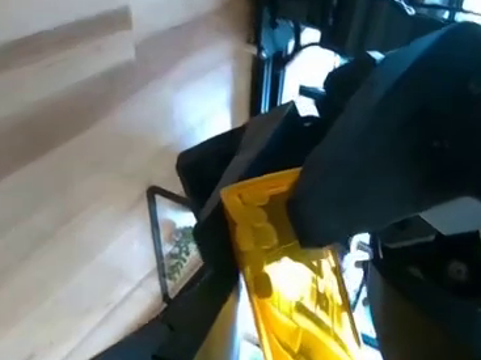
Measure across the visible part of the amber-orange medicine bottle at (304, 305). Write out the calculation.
True size ~ 2.1 cm
Edges: (255, 318), (346, 294)
Apparent size = sqrt((346 - 255)**2 + (318 - 294)**2) = 94 px
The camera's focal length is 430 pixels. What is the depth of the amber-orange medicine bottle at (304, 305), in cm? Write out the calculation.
Depth = focal length * true size / apparent size = 430 * 2.1 / 94 = 9.6 cm
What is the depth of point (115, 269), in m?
0.461
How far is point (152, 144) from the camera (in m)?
0.441
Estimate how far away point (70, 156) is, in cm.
34.5
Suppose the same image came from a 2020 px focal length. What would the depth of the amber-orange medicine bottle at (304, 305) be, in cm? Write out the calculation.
Depth = focal length * true size / apparent size = 2020 * 2.1 / 94 = 45.1 cm
